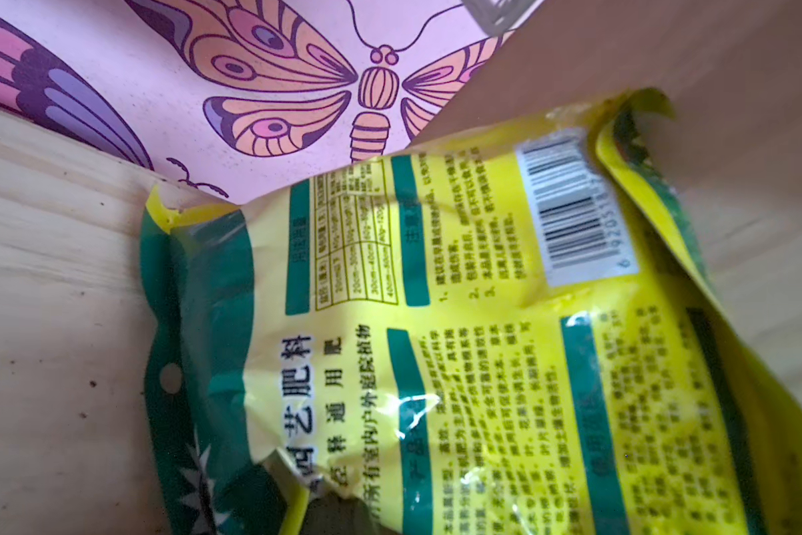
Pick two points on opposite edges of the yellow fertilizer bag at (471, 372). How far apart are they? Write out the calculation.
True size ≈ 13.4 cm
Opposite edges: (146, 381), (763, 364)
Apparent size = √((763 - 146)² + (381 - 364)²) = 617 px
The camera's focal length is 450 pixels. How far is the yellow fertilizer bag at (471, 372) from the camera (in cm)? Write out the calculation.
Depth = focal length × true size / apparent size = 450 × 13.4 / 617 = 9.8 cm
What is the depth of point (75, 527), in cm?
9.2
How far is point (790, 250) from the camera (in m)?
0.086
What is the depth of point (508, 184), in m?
0.110
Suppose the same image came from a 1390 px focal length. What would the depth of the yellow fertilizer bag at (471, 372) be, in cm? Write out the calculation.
Depth = focal length × true size / apparent size = 1390 × 13.4 / 617 = 30.2 cm
